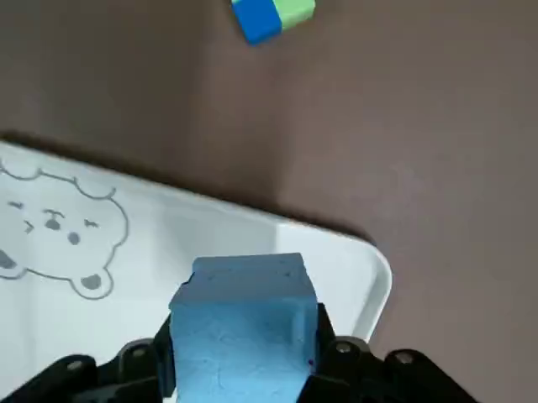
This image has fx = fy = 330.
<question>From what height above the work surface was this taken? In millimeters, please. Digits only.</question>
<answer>205</answer>
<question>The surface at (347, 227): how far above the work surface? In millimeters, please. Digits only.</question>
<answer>0</answer>
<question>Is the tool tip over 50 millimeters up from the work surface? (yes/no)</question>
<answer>Yes</answer>
